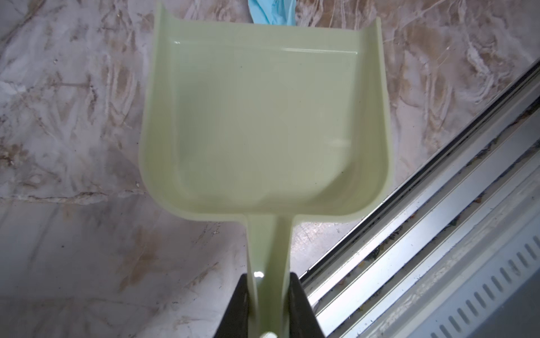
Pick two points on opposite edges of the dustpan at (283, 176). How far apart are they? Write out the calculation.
Actual span: about 11.3 cm
Edge pixels: (139, 166), (388, 184)
Span in the image = sqrt((388 - 139)^2 + (184 - 166)^2) = 250 px
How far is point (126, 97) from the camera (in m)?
0.173
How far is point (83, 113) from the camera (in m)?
0.171
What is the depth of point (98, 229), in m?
0.170
